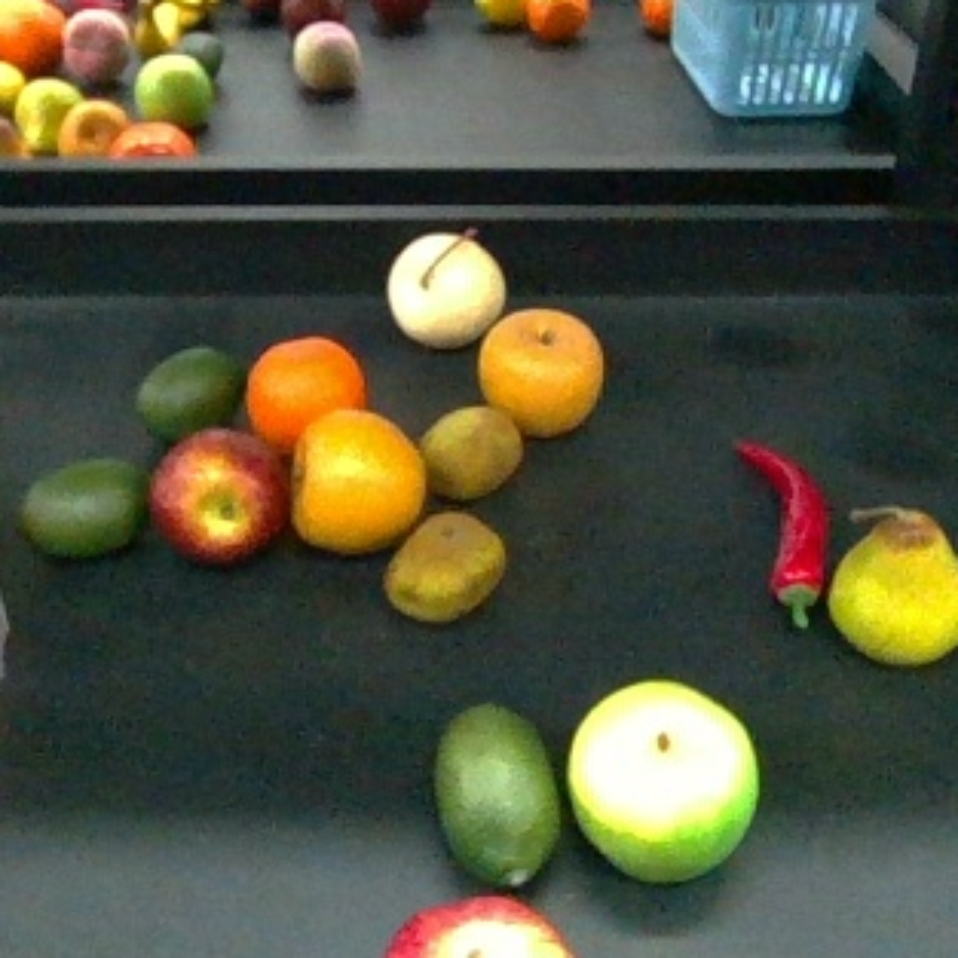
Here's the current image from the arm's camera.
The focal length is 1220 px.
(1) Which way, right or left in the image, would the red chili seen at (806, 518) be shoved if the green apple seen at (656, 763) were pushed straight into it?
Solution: Right.
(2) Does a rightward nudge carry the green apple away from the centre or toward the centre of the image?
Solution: Away from the centre.
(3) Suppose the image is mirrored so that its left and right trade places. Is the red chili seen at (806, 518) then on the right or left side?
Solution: Left.
